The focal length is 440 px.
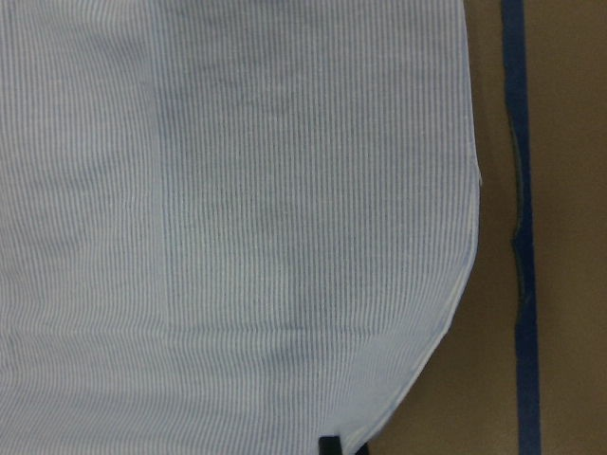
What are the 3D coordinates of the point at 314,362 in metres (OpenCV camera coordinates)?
(0.005, 0.066, 0.213)

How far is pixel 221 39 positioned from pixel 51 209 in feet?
0.405

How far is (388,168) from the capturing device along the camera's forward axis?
20.3 centimetres

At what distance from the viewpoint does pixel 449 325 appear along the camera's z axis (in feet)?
0.667

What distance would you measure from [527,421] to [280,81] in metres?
0.199

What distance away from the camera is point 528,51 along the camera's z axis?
0.648 feet

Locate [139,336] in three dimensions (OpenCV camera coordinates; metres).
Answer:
(-0.084, 0.056, 0.224)

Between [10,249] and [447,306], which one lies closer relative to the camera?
[447,306]

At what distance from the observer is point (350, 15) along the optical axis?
0.662ft

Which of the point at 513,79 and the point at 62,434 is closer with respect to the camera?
the point at 513,79

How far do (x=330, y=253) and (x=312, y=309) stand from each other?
0.093ft

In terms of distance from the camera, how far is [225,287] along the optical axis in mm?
216

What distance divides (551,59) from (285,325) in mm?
173

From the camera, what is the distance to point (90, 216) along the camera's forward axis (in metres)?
0.226

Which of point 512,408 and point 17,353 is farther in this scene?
point 17,353

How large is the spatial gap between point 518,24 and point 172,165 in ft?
0.572

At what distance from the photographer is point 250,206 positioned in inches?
8.37

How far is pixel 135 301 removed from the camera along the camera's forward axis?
22.5 cm

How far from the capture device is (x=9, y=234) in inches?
9.27

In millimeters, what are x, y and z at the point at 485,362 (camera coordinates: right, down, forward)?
(85, 65, 207)

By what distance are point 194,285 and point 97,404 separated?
8.7 cm
